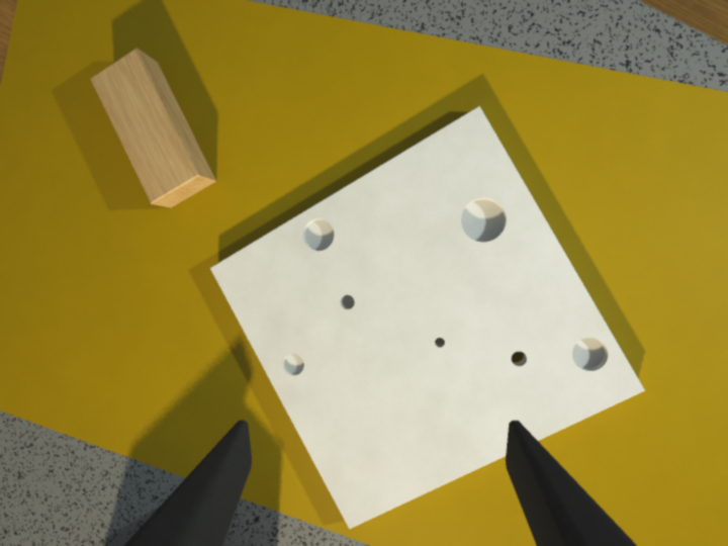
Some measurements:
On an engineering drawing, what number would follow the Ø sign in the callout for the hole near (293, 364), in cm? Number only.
1.5

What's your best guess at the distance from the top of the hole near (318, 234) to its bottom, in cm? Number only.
0.6

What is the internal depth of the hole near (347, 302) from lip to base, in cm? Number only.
0.9

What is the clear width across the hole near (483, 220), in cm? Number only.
2.8

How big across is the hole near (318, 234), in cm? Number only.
2.2

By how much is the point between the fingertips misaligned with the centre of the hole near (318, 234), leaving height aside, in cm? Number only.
9.1

